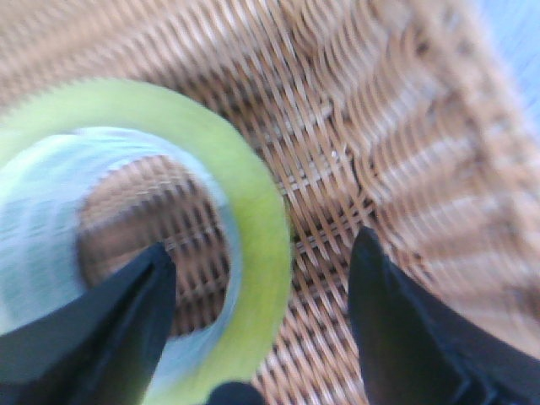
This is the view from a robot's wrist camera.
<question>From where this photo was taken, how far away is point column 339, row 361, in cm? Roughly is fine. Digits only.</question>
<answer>17</answer>
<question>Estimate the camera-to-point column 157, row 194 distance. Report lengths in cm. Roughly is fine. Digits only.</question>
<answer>18</answer>
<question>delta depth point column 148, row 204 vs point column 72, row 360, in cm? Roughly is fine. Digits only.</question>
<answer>11</answer>
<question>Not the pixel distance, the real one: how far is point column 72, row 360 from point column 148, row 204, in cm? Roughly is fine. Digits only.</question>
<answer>12</answer>
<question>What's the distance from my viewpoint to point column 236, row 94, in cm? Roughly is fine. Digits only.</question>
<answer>18</answer>
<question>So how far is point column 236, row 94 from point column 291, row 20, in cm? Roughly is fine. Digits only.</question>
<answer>4</answer>
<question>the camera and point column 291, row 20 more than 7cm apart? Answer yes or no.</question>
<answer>yes</answer>
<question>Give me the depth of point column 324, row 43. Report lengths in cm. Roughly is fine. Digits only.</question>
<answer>16</answer>
